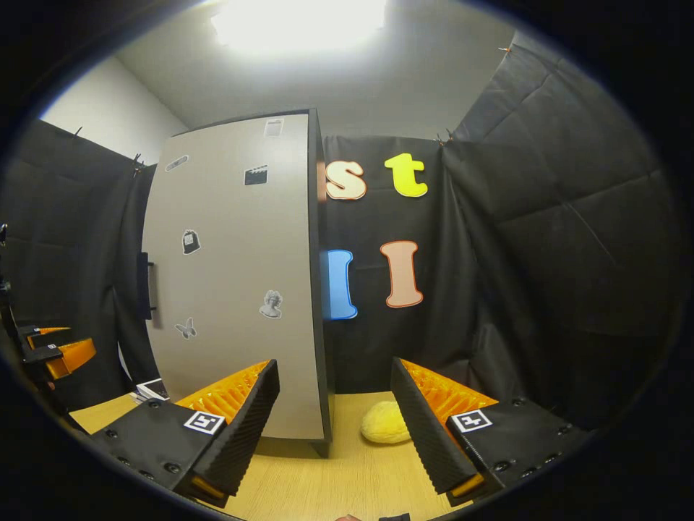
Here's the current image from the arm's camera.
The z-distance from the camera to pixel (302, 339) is 343 millimetres.
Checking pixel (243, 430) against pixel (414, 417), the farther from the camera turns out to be pixel (414, 417).
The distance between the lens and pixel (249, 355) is 337 millimetres.
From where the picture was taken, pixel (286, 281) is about 350 millimetres away.
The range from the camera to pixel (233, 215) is 355 millimetres.
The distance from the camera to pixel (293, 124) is 372 millimetres.
